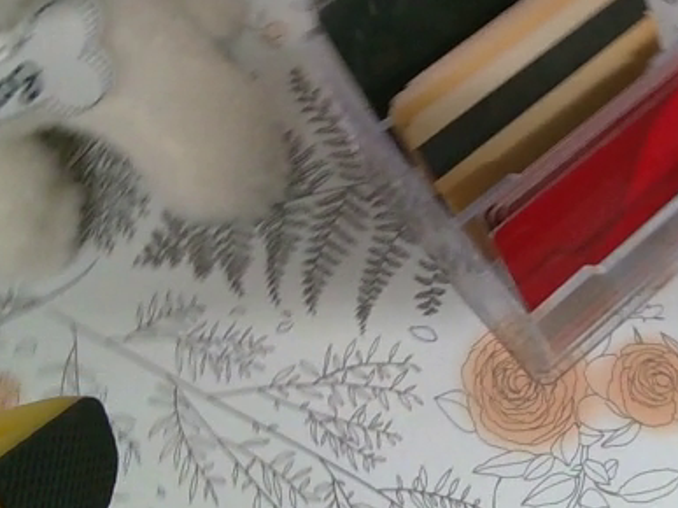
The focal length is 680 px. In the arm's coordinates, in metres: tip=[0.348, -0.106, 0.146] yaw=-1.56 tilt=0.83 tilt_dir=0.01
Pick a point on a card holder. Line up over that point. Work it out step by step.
Card holder: pixel (554, 235)
Where the gripper would land: (439, 439)
Gap right in the picture ≈ 0.034 m
Gap up in the picture ≈ 0.054 m
Picture right, in the arm's axes = (cos(yaw), sin(yaw)) = (cos(-1.56), sin(-1.56)) = (0.011, -1.000)
Picture up, in the arm's axes = (-sin(yaw), cos(yaw)) = (1.000, 0.011)
Move = gap right × picture right + gap up × picture up = 0.034 × (0.011, -1.000) + 0.054 × (1.000, 0.011) = (0.054, -0.033) m
Goal = tip + move = (0.348, -0.106) + (0.054, -0.033) = (0.402, -0.139) m
Length of the move = √(0.054² + (-0.033)²) = 0.063 m
Lined up already (within 0.02 m)? 0.063 ≥ 0.02, so no
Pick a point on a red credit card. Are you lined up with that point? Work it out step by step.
Red credit card: pixel (652, 153)
Where the gripper would land: (439, 439)
Gap right in the picture ≈ 0.065 m
Gap up in the picture ≈ 0.078 m
Picture right, in the arm's axes = (cos(yaw), sin(yaw)) = (cos(-1.56), sin(-1.56)) = (0.011, -1.000)
Picture up, in the arm's axes = (-sin(yaw), cos(yaw)) = (1.000, 0.011)
Move = gap right × picture right + gap up × picture up = 0.065 × (0.011, -1.000) + 0.078 × (1.000, 0.011) = (0.079, -0.064) m
Goal = tip + move = (0.348, -0.106) + (0.079, -0.064) = (0.427, -0.170) m
Length of the move = √(0.079² + (-0.064)²) = 0.102 m
Lined up (within 0.02 m)? 0.102 ≥ 0.02, so no
